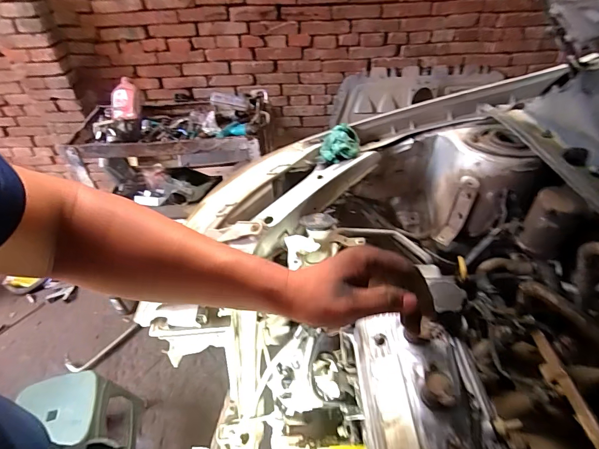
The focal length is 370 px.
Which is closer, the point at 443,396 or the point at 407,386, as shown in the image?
the point at 443,396

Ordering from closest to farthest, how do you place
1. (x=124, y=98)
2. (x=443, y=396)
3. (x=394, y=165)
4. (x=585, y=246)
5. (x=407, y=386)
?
1. (x=443, y=396)
2. (x=407, y=386)
3. (x=585, y=246)
4. (x=394, y=165)
5. (x=124, y=98)

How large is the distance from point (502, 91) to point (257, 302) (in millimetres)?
667

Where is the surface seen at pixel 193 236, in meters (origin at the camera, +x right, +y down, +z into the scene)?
(-0.110, 0.012, 0.390)

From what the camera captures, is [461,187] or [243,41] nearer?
[461,187]

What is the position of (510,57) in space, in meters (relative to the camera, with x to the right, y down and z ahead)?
(1.064, -0.844, 1.839)

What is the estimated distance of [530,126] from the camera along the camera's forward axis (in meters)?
0.614

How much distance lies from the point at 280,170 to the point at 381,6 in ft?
4.652

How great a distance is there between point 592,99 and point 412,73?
4.869ft

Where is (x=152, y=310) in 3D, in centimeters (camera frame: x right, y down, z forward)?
(-27.6, 16.0, 71.5)

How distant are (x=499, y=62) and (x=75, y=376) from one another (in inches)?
89.40

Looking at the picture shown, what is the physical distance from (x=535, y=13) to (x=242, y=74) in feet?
4.741

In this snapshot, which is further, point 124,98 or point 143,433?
point 124,98

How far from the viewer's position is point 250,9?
1.760 metres

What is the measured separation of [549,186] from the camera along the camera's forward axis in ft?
2.001

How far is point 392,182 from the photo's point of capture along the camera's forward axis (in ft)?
2.707

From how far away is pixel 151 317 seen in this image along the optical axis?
0.718m

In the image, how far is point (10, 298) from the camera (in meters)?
1.864

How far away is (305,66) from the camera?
1.928m

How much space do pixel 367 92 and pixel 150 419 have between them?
179.5 cm

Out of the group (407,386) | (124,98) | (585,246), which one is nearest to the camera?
(407,386)

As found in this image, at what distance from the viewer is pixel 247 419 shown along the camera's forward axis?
908 millimetres

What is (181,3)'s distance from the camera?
1.740 m
